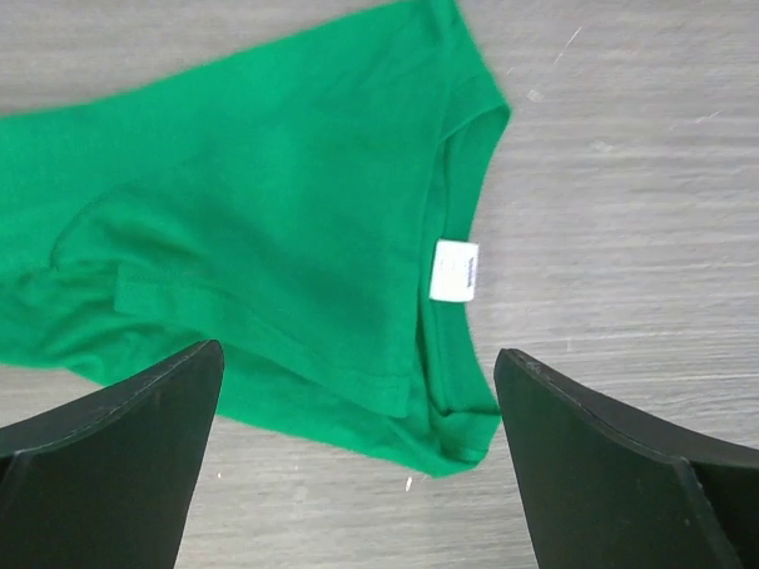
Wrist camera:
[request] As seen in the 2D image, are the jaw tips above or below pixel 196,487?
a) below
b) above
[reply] b) above
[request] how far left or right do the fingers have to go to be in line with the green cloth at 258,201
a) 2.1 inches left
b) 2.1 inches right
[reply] a) 2.1 inches left
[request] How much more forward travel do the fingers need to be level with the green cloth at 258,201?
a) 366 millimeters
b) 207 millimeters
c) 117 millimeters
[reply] c) 117 millimeters
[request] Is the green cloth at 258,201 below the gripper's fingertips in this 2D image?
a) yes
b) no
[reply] b) no
